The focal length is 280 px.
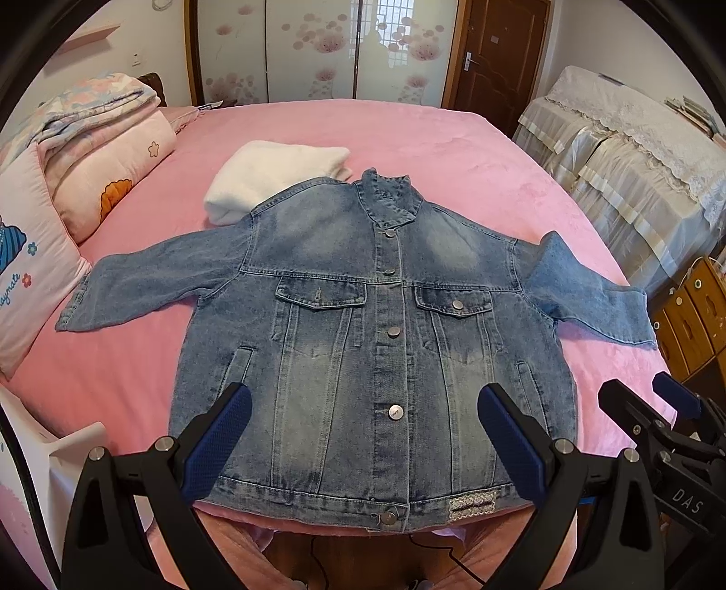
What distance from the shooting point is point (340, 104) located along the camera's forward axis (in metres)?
1.158

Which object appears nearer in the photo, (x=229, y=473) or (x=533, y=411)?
(x=229, y=473)

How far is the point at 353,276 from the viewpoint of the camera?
1.350 feet

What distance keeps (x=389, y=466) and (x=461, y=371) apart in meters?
0.145

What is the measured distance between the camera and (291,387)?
30.5 centimetres

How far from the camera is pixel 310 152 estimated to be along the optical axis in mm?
570

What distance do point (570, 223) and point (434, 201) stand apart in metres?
0.413

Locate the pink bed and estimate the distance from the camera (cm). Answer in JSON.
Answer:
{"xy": [431, 149], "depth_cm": 78.3}

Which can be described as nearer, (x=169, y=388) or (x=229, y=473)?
(x=229, y=473)

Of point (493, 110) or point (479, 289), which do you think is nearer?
point (479, 289)

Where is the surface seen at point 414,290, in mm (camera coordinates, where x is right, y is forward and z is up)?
(77, 405, 26)

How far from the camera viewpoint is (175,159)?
750mm

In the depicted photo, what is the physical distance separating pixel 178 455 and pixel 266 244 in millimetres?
407

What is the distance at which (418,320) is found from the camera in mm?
375

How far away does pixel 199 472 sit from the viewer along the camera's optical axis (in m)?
0.065

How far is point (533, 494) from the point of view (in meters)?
0.058

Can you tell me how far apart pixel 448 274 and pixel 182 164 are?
2.970 feet

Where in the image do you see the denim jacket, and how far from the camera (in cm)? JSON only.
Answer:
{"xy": [385, 327], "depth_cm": 36.4}

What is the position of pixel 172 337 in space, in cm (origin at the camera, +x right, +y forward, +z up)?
(-26.7, 32.8, -4.1)
